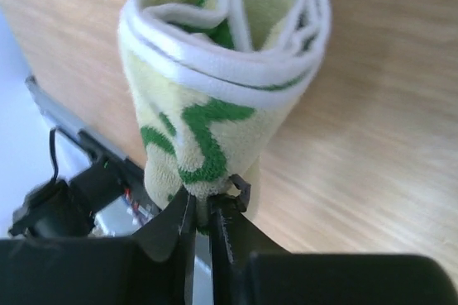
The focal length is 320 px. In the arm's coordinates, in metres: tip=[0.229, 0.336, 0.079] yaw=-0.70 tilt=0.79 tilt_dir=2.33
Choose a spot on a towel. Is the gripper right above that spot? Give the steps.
Towel: at (223, 30)
Spot straight below the gripper: (290, 119)
Offset right in the image ≈ -0.009 m
Offset up in the image ≈ 0.065 m
Image right, in the arm's axes = (cos(yaw), sin(yaw)) = (cos(-0.70), sin(-0.70)) = (0.765, -0.644)
Image up, in the arm's axes = (-sin(yaw), cos(yaw)) = (0.644, 0.765)
Move = offset right × image right + offset up × image up = -0.009 × (0.765, -0.644) + 0.065 × (0.644, 0.765) = (0.035, 0.056) m
Goal = tip + move = (0.229, 0.336) + (0.035, 0.056) = (0.264, 0.392) m
Distance to move = √(0.035² + 0.056²) = 0.066 m
Lined up (within 0.02 m)? 0.066 ≥ 0.02, so no
